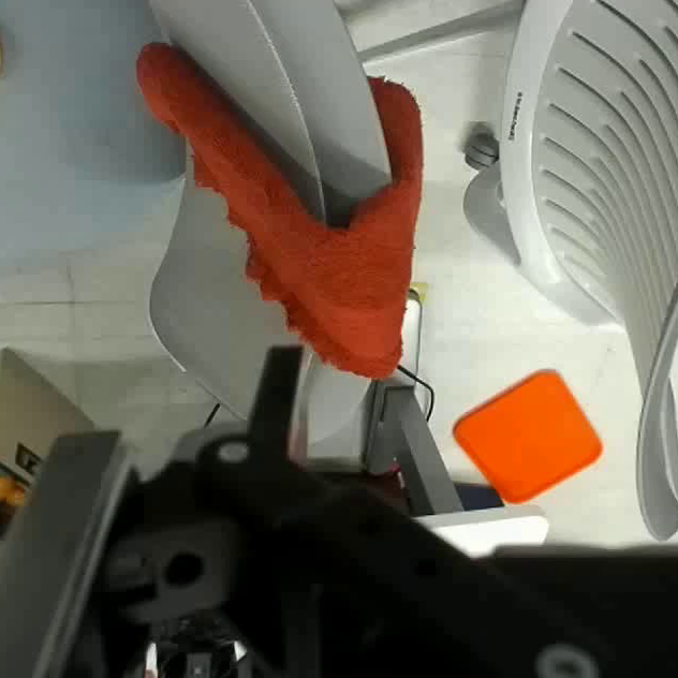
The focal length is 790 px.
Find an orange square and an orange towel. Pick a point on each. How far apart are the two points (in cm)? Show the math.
Orange square: at (525, 435), depth ≈ 197.6 cm
Orange towel: at (334, 271), depth ≈ 50.4 cm
Gap across the image ≈ 54.1 cm
Depth gap = 197.6 − 50.4 = 147.2 cm
Distance = √(gap across the image² + depth gap²) = √(54.1² + 147.2²) = 156.8 cm
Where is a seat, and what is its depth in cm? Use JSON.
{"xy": [672, 25], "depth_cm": 66.2}
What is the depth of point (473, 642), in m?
0.070
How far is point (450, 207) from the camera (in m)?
1.574
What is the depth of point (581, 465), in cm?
208.6
